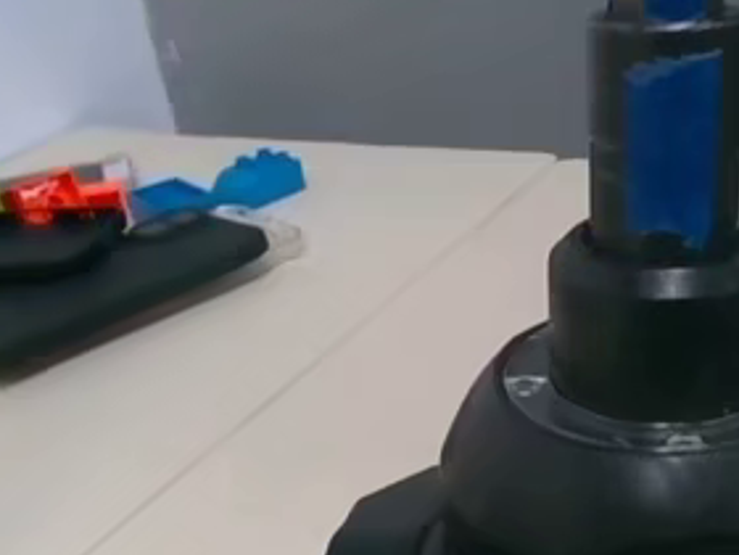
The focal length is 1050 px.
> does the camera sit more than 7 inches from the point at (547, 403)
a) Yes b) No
b)
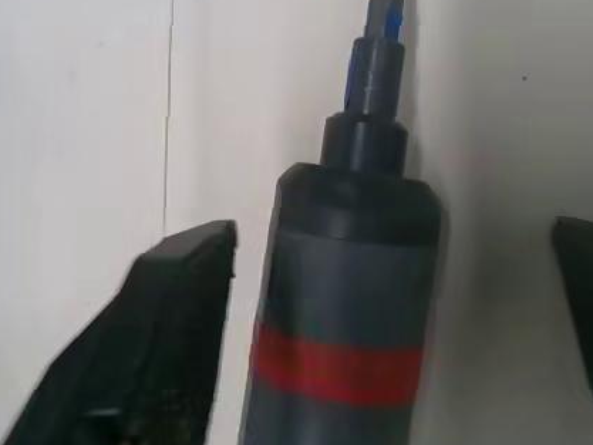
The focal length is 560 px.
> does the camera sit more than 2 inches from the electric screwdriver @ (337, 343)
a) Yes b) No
a)
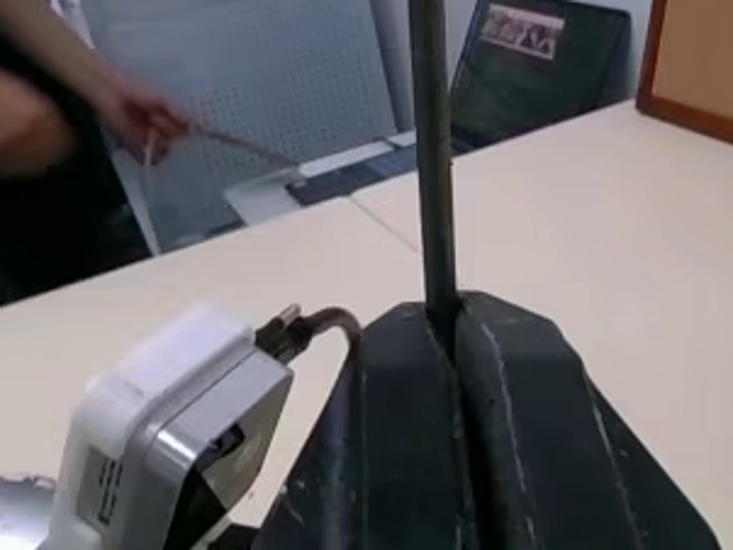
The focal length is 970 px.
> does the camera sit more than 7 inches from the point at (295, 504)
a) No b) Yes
a)
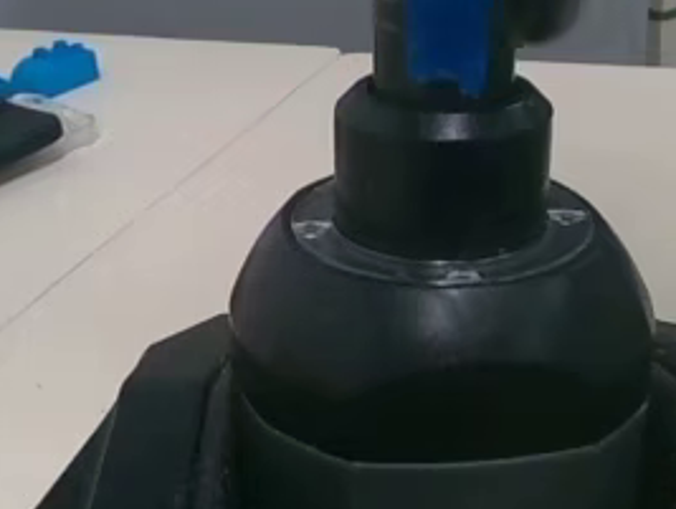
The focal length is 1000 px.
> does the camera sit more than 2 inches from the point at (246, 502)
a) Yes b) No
a)
